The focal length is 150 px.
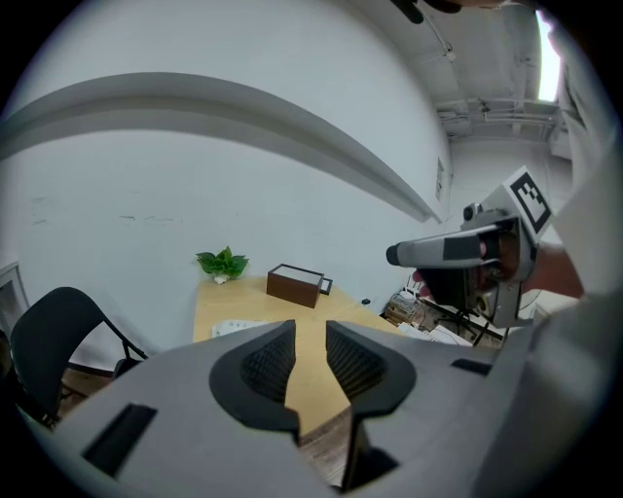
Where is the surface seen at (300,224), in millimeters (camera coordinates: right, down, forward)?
(-62, -131, 757)

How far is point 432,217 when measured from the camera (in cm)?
186.8

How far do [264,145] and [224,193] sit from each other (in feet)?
0.903

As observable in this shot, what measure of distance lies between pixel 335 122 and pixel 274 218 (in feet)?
1.745

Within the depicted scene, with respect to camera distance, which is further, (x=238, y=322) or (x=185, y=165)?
(x=185, y=165)

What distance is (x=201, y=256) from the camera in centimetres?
52.0

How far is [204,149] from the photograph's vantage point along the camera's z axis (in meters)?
0.435

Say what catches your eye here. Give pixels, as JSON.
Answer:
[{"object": "pack", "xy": [234, 329]}]

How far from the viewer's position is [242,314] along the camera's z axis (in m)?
0.423

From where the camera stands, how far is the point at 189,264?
0.511 m

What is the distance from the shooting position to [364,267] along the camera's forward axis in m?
1.182

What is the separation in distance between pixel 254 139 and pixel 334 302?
785 mm

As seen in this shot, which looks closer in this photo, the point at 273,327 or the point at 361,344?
the point at 361,344

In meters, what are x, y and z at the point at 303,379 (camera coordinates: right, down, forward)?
(-0.019, 0.283, 0.255)

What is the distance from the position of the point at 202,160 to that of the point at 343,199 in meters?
0.755

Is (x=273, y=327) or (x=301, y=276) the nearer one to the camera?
(x=273, y=327)

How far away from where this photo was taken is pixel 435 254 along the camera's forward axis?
0.105 metres

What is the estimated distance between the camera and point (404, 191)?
1171 millimetres
